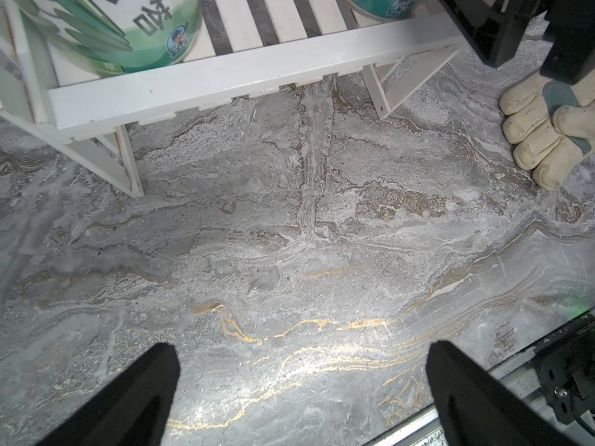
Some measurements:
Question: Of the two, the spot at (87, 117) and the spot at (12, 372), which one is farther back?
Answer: the spot at (12, 372)

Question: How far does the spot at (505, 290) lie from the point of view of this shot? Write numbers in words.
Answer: thirteen inches

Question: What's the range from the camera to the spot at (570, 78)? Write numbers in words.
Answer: five inches

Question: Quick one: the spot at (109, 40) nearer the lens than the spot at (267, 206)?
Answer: yes

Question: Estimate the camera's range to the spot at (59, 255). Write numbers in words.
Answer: ten inches

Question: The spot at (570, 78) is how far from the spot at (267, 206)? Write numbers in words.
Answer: nine inches

